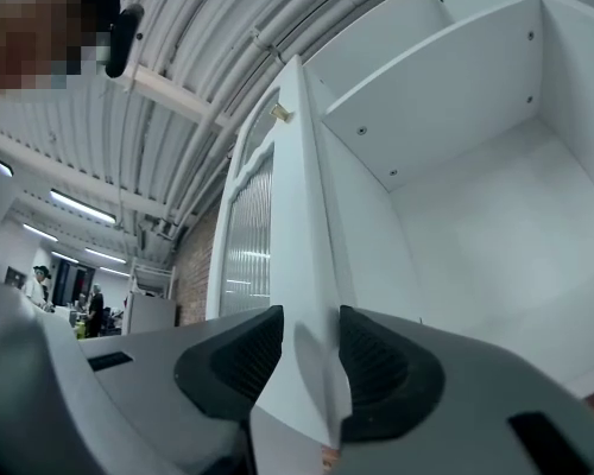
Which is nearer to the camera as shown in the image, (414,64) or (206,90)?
(414,64)

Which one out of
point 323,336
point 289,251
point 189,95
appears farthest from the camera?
point 189,95

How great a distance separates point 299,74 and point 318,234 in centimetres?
32.2

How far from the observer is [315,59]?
33.3 cm

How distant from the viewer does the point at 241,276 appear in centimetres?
25.6

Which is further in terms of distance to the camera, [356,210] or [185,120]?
[185,120]

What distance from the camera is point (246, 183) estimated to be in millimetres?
324

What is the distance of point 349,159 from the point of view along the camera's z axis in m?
0.249

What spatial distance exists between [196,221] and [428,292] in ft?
8.306

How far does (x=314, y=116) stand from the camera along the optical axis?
0.704 ft

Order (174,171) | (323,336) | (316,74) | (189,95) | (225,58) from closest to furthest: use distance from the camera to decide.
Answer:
(323,336)
(316,74)
(225,58)
(189,95)
(174,171)

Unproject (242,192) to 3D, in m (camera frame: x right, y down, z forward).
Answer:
(-0.104, -0.083, 0.330)

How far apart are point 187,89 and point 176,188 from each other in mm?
928

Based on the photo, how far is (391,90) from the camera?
0.172 m

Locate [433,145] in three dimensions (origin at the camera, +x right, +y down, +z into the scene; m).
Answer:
(0.245, -0.162, 0.245)

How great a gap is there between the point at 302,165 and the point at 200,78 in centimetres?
166.3

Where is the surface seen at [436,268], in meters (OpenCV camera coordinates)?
(0.246, 0.063, 0.267)

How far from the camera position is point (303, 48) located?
2.140 ft

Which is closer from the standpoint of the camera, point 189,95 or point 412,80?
point 412,80

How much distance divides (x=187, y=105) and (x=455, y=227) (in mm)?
1722

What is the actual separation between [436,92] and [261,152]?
281mm

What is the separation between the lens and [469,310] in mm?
210

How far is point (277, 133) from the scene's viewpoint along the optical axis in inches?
8.78
